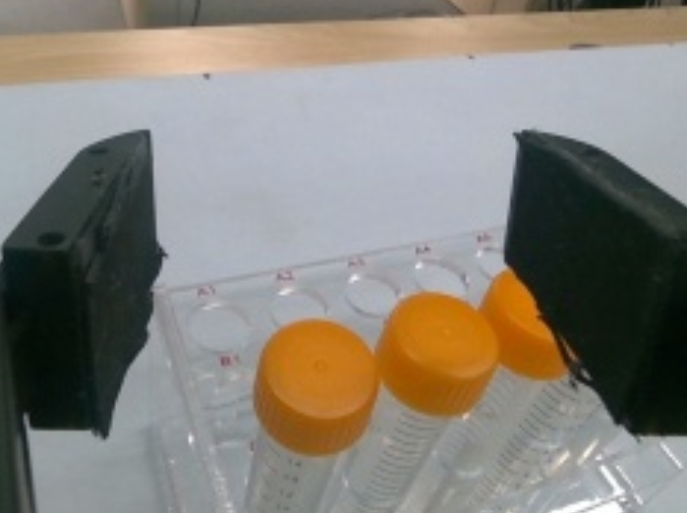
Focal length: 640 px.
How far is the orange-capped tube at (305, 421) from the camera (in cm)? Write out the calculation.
Actual size ≈ 1.8 cm
Opposite edges: (258, 418), (367, 426)
Size in the image = √((367 − 258)² + (426 − 418)²) = 109 px
Distance = focal length × actual size ÷ size in the image = 640 × 1.8 ÷ 109 = 10.6 cm
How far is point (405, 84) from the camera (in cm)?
43.1
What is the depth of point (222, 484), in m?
0.14
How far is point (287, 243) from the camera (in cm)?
30.2
